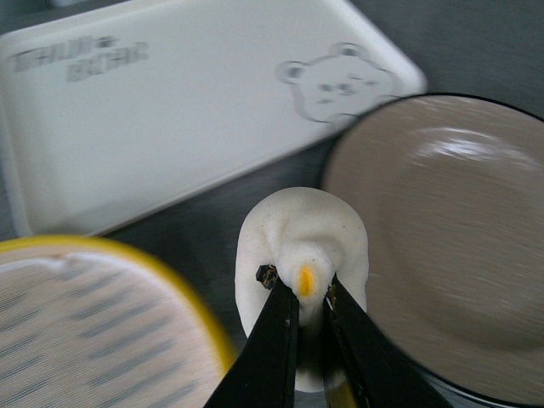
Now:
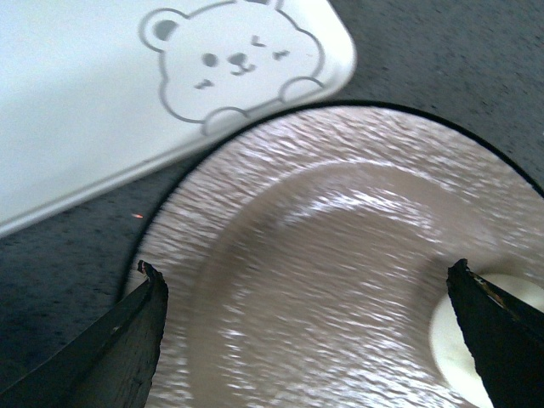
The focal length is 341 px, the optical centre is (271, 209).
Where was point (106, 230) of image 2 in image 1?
[277, 184]
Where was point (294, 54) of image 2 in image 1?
[378, 83]
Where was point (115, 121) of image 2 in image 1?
[271, 123]
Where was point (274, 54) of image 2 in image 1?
[365, 83]
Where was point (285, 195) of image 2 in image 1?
[399, 150]
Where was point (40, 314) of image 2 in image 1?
hidden
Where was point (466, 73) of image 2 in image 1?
[496, 88]
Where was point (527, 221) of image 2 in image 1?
out of view
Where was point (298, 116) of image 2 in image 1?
[405, 100]
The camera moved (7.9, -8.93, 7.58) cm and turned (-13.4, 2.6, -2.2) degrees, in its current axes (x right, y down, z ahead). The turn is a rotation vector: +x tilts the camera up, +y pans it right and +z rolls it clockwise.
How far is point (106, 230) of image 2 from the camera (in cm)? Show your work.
Match in image 1: (277, 184)
Lens distortion: small
Without the rotation = (277, 184) rotated by (13.4, -2.6, 2.2) degrees = (264, 101)
Disparity in x = 264 - 106 = 158 px
Pixels from centre = 264 - 271 = -7 px
Depth = (focal length * move right - pixels from centre * move ahead) / disparity = (341 * 7.9 - (-7) * 7.58) / 158 = (2693.9 - (-53.06)) / 158 = 2746.96 / 158 = 17.4 cm
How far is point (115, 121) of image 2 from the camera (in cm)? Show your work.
Match in image 1: (271, 123)
Lens distortion: small
Without the rotation = (271, 123) rotated by (13.4, -2.6, 2.2) degrees = (260, 31)
Disparity in x = 260 - 115 = 145 px
Pixels from centre = 260 - 271 = -11 px
Depth = (focal length * move right - pixels from centre * move ahead) / disparity = (341 * 7.9 - (-11) * 7.58) / 145 = (2693.9 - (-83.38)) / 145 = 2777.28 / 145 = 19.2 cm
